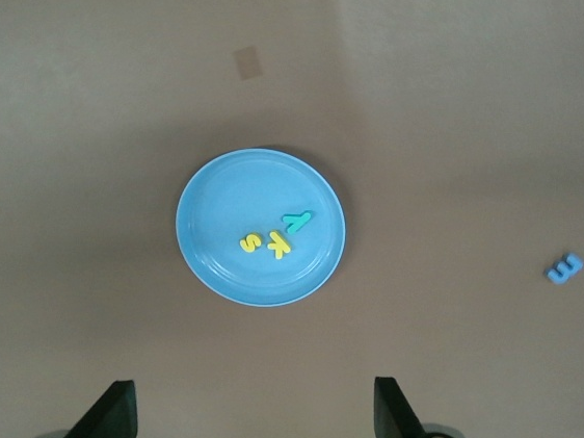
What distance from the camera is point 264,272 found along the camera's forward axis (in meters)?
0.51

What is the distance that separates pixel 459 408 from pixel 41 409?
64.6cm

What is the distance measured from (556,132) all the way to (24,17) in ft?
1.89

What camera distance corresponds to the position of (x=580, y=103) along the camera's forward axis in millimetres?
425

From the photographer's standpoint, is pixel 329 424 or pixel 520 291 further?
pixel 329 424

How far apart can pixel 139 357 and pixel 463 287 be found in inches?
17.96

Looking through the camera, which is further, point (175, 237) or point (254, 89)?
point (175, 237)

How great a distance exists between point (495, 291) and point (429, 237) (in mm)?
115

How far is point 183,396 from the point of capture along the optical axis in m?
0.59

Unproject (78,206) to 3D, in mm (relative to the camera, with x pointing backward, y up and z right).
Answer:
(-492, 16, -265)

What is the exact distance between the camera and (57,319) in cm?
55.5

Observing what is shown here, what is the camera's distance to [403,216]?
478 mm

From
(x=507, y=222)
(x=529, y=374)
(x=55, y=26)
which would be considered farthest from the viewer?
(x=529, y=374)

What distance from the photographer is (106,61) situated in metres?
0.43

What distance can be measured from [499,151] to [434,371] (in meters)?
0.31

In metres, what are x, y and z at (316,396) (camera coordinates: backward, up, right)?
(-0.580, -0.260, 0.036)

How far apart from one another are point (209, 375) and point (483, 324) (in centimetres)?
38.5

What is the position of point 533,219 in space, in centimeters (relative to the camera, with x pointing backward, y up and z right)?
(-47.0, 0.0, 28.0)

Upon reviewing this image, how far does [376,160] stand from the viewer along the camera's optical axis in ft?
1.50

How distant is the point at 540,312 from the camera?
0.51 m

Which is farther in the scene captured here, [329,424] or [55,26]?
[329,424]

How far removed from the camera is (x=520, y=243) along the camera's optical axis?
1.582 ft

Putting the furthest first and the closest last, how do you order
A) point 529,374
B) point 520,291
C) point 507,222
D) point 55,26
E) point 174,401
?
1. point 174,401
2. point 529,374
3. point 520,291
4. point 507,222
5. point 55,26
